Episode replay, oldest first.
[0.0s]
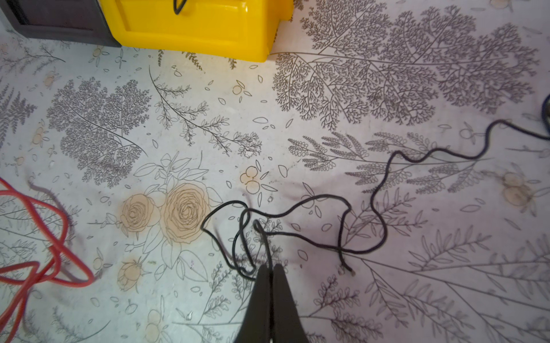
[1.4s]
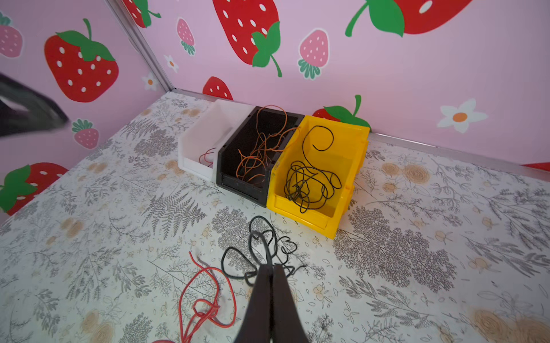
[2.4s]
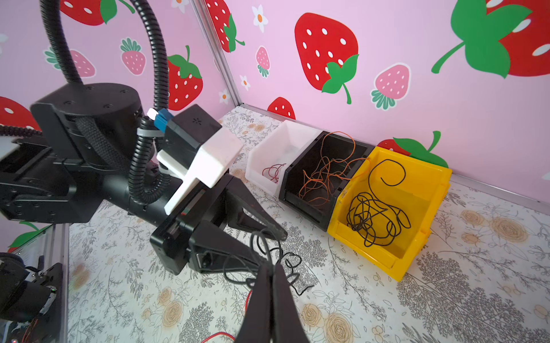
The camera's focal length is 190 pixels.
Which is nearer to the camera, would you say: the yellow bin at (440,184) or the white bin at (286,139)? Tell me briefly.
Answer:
The yellow bin sits closer.
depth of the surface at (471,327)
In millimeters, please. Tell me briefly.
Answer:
244 mm.
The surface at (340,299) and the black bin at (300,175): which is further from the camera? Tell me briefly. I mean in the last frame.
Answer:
The black bin at (300,175) is further.
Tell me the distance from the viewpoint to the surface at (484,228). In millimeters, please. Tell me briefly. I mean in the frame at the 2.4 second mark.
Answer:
The depth is 310 mm.
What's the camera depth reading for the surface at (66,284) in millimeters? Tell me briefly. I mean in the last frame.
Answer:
Looks like 462 mm.
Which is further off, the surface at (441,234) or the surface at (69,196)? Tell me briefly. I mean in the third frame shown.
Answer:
Farther: the surface at (441,234)
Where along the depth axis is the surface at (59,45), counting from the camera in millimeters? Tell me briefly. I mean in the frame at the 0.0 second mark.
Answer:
Looks like 210 mm.
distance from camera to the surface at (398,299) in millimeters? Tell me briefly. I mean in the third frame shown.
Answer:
281 mm.
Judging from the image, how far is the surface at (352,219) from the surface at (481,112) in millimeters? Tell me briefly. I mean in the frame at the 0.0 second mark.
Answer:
About 94 mm, straight-line.
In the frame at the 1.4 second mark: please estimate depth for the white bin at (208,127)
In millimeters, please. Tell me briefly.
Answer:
478 mm.
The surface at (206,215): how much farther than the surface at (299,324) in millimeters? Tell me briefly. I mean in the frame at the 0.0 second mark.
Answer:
The gap is 72 mm.
